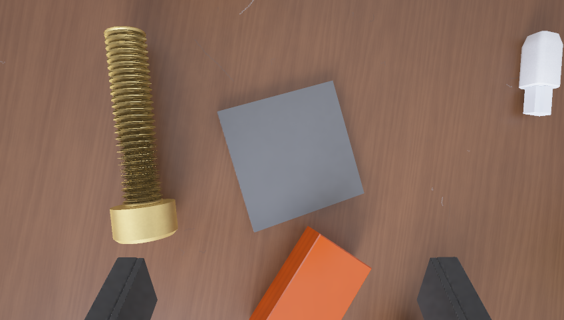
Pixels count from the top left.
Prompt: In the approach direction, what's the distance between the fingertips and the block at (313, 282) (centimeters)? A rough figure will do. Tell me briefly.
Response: The block at (313, 282): 3 cm.

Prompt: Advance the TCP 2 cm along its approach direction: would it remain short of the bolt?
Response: yes

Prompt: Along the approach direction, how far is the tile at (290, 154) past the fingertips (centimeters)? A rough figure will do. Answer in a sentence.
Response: That'd be 7 cm.

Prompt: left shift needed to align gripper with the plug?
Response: no

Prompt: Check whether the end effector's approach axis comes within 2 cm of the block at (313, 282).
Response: no

